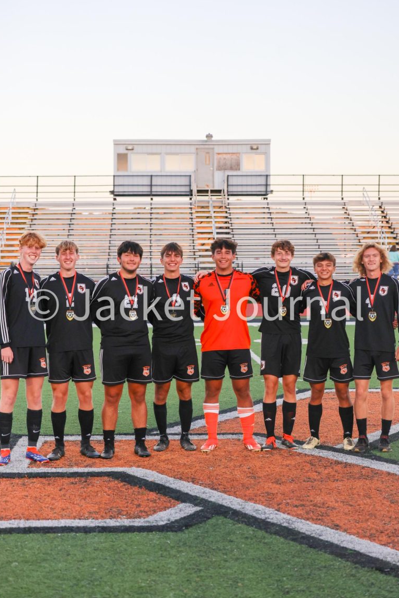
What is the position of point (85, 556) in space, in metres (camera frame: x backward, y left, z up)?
(-3.05, 0.58, -1.32)

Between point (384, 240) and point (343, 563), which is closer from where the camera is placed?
point (343, 563)

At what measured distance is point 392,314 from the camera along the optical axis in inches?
203

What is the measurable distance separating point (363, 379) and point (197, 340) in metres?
7.69

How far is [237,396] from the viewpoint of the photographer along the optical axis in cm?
519

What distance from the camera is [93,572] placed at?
113 inches

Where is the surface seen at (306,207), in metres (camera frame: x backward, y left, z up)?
(-26.53, -4.72, 4.02)

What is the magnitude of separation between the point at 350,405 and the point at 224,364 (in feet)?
3.84

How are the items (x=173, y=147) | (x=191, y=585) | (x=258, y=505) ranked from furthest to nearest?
(x=173, y=147) → (x=258, y=505) → (x=191, y=585)

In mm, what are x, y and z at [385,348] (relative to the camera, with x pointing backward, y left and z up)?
(-5089, -1576, -421)

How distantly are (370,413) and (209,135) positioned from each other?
24.8 meters

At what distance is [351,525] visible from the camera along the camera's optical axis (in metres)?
3.48

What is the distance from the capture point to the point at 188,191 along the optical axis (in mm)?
28442

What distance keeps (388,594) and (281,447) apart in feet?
8.30

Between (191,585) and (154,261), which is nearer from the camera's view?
(191,585)

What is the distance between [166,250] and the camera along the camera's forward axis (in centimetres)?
500

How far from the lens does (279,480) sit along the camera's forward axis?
4.28 metres

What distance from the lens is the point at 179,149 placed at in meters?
28.9

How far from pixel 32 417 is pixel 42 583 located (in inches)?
87.2

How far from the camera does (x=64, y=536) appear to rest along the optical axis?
10.9 ft

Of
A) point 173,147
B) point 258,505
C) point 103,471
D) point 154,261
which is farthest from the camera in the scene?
point 173,147

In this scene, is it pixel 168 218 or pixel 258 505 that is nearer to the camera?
pixel 258 505

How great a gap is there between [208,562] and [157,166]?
2708 cm
